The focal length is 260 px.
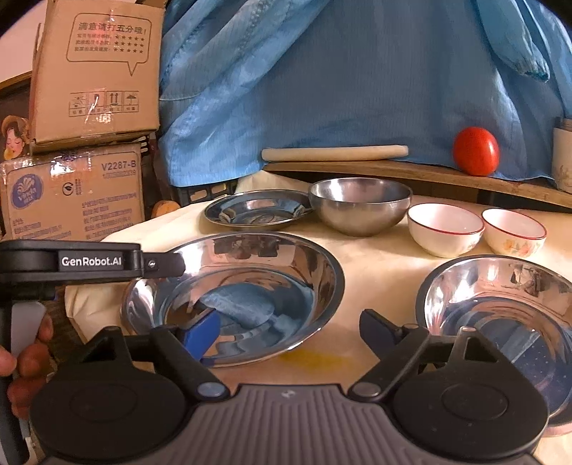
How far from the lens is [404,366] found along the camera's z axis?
6.4cm

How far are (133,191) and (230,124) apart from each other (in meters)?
0.182

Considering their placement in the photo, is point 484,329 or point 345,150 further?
point 345,150

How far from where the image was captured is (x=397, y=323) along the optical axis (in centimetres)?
16.5

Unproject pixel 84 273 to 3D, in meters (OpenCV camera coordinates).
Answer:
(-0.097, 0.012, 0.097)

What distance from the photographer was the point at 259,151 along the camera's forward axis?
424 mm

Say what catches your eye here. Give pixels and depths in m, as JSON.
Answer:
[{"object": "large steel plate", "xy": [250, 283], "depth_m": 0.200}, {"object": "tomato", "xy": [476, 150], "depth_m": 0.262}, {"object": "wooden board", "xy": [393, 172], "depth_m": 0.332}, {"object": "steel bowl", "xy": [358, 204], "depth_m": 0.256}, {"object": "small steel plate", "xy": [257, 209], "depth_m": 0.386}, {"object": "rolling pin", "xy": [333, 153], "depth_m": 0.381}]

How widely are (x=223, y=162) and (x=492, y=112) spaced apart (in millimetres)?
420

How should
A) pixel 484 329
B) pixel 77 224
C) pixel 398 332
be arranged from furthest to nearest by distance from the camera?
pixel 77 224
pixel 484 329
pixel 398 332

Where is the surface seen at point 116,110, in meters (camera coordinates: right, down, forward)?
(-0.200, -0.159, 0.227)

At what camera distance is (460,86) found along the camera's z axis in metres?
0.263

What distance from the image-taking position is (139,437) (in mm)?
35

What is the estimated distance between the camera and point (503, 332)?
0.128m

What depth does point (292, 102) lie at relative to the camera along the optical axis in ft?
1.277

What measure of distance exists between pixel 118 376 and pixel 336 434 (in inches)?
2.15

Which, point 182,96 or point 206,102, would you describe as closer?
point 182,96

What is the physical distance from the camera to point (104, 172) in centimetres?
26.5

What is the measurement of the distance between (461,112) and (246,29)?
0.310 meters
